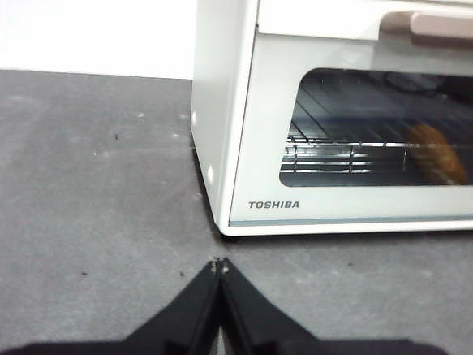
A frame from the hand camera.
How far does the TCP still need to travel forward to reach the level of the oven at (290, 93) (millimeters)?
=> I'd say 133 mm.
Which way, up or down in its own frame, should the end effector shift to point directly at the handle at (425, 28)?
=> Move the gripper up.
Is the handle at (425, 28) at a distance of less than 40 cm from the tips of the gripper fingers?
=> Yes
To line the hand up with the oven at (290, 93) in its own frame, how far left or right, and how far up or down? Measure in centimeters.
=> Move the gripper 4.3 cm right and 5.0 cm up.
